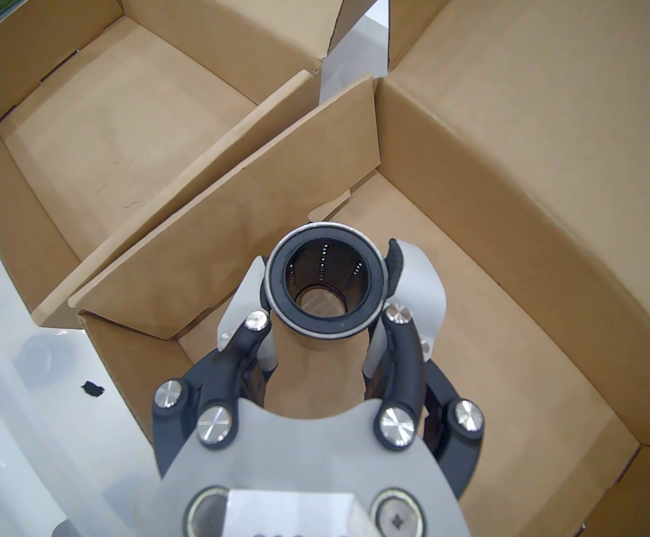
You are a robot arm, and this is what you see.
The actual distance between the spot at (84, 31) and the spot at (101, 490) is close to forty-five centimetres.
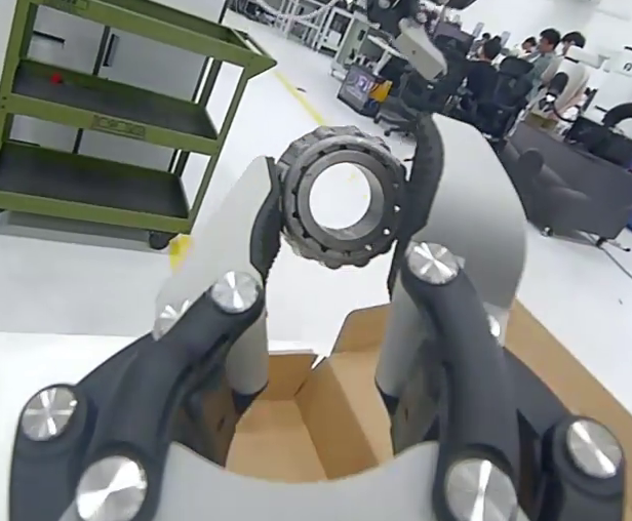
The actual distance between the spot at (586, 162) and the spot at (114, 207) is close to two hundred seventy centimetres.
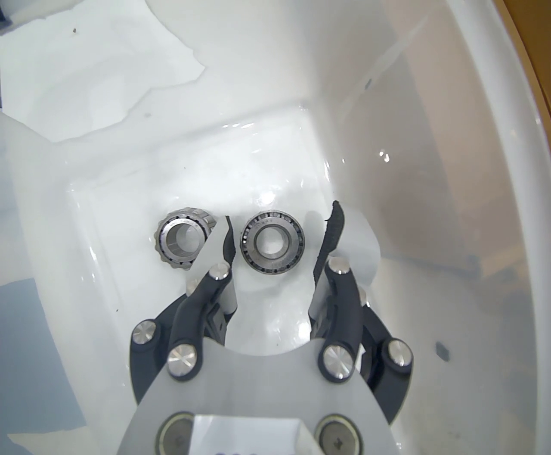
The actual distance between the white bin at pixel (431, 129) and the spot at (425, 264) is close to six centimetres.
